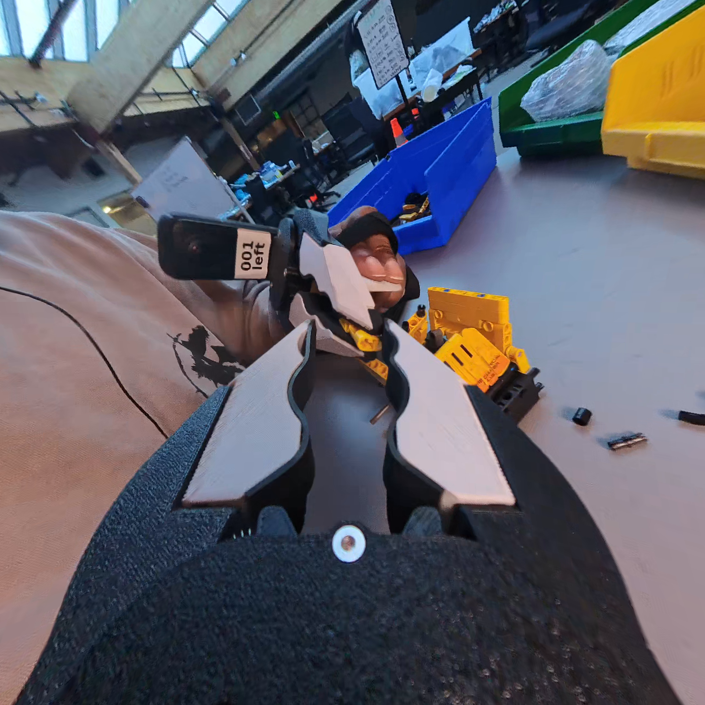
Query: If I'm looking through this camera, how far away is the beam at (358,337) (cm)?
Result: 13.6cm
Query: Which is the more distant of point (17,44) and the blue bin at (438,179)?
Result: point (17,44)
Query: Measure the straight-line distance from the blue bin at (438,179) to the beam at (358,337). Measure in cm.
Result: 34.7cm
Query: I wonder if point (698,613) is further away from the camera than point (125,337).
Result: no
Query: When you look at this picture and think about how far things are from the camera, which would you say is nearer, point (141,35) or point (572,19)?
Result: point (572,19)
